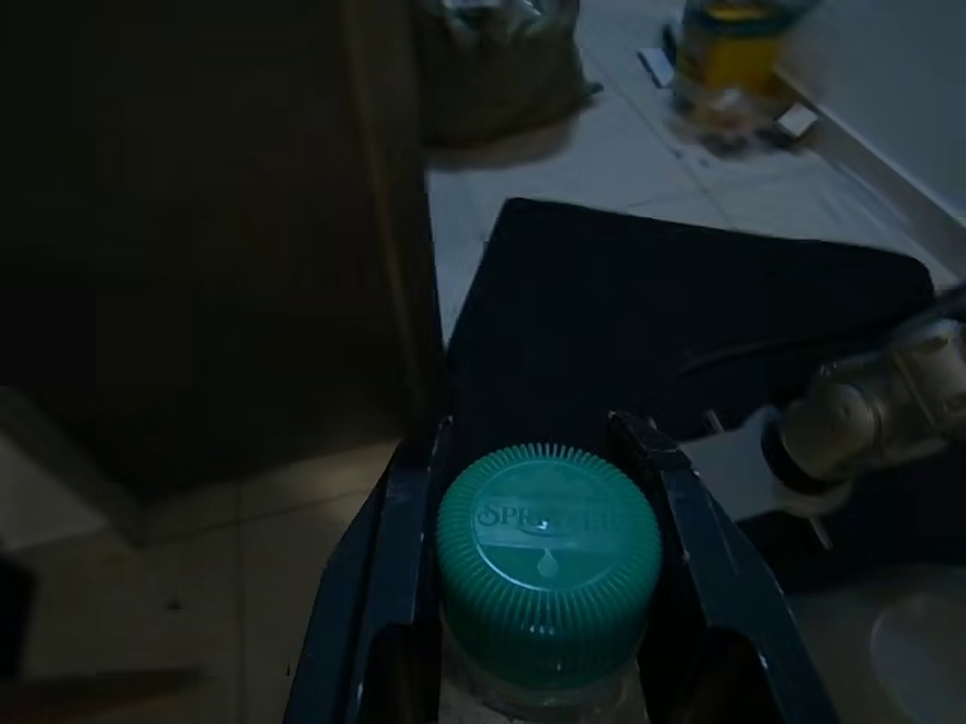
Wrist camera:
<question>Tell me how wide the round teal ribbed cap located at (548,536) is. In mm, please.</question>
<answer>Maybe 26 millimetres.</answer>
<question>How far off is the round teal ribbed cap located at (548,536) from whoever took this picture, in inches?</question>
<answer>That's 3 inches.</answer>
